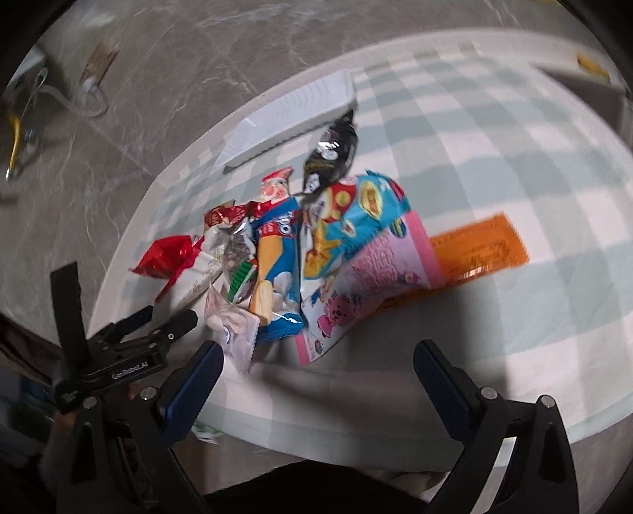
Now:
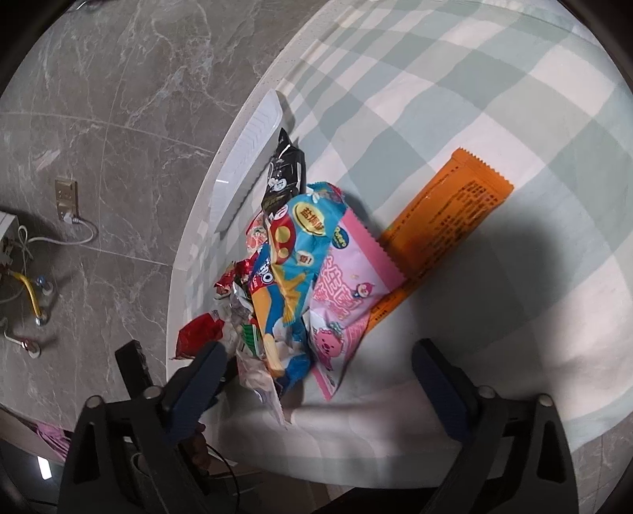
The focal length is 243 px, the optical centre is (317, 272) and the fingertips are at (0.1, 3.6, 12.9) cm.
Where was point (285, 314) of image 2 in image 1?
[305, 268]
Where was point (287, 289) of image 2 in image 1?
[322, 247]
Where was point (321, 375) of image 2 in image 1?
[304, 339]
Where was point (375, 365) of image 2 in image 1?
[367, 347]
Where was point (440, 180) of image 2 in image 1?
[481, 227]
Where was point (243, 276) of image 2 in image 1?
[251, 217]
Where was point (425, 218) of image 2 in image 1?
[461, 247]
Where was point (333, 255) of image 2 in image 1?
[388, 238]
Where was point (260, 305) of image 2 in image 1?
[269, 251]
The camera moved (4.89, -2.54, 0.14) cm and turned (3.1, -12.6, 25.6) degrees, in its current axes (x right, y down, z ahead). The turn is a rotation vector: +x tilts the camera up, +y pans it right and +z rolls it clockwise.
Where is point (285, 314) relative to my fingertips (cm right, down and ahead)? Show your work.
Match in image 1: (305, 268)
Lens distortion: small
Corrected for the turn = (305, 268) rotated by (-3.1, 12.6, -25.6) degrees = (359, 275)
Disparity in x = 359 - 285 = 74 px
Pixels from centre = 359 - 317 = 42 px
Depth = (focal length * move right - pixels from centre * move ahead) / disparity = (243 * 4.89 - 42 * 0.14) / 74 = (1188.27 - 5.88) / 74 = 1182.39 / 74 = 16.0 cm
Right of the camera = (x - centre x) * depth / focal length = (285 - 317) * 16.0 / 243 = -2.1 cm
Down from the camera = (y - centre y) * depth / focal length = (314 - 272) * 16.0 / 243 = 2.8 cm
Offset = (right, down, depth) - fingertips = (-2.1, 2.8, 16.0) - (0.1, 3.6, 12.9) = (-2.2, -0.8, 3.1) cm
Would the fingertips close on that exact spot? no
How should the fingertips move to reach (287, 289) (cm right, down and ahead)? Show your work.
Match in image 1: (322, 247)
Lens distortion: small
Corrected for the turn = (322, 247) rotated by (-3.1, 12.6, -25.6) degrees = (366, 248)
Disparity in x = 366 - 287 = 79 px
Pixels from centre = 366 - 317 = 49 px
Depth = (focal length * move right - pixels from centre * move ahead) / disparity = (243 * 4.89 - 49 * 0.14) / 79 = (1188.27 - 6.86) / 79 = 1181.41 / 79 = 15.0 cm
Right of the camera = (x - centre x) * depth / focal length = (287 - 317) * 15.0 / 243 = -1.9 cm
Down from the camera = (y - centre y) * depth / focal length = (289 - 272) * 15.0 / 243 = 1.0 cm
Offset = (right, down, depth) - fingertips = (-1.9, 1.0, 15.0) - (0.1, 3.6, 12.9) = (-2.0, -2.6, 2.1) cm
Would the fingertips close on that exact spot? no
